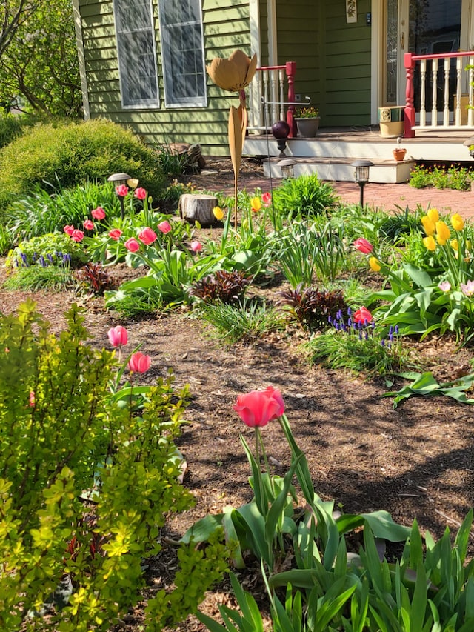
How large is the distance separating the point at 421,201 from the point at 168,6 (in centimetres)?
672

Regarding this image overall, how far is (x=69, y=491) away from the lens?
56.4 inches

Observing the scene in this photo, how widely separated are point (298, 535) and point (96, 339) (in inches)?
102

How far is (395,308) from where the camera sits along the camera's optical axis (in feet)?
13.2

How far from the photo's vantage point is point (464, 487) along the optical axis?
257 cm

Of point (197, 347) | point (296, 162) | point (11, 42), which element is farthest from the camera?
point (11, 42)

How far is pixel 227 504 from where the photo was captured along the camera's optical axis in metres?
2.56

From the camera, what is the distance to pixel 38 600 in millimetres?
1462

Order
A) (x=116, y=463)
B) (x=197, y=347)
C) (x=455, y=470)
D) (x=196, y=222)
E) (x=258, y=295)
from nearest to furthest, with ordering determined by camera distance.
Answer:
(x=116, y=463)
(x=455, y=470)
(x=197, y=347)
(x=258, y=295)
(x=196, y=222)

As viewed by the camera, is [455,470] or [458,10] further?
[458,10]

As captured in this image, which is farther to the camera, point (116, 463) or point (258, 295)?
point (258, 295)

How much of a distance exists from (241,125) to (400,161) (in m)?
3.65

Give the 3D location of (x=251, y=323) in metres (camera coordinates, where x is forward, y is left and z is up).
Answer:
(4.22, -0.09, -0.05)

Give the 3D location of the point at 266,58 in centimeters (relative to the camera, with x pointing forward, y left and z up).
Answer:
(1070, -47, 401)

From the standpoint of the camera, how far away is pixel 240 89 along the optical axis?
5668 mm

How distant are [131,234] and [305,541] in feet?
14.4

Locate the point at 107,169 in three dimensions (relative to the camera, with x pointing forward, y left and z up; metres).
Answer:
(7.89, 1.49, 1.69)

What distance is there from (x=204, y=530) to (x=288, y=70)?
871 cm

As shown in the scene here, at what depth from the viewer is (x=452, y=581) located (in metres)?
1.76

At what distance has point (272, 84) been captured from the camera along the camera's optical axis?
1010cm

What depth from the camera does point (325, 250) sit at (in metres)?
4.73

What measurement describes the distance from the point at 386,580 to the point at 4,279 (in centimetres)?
511
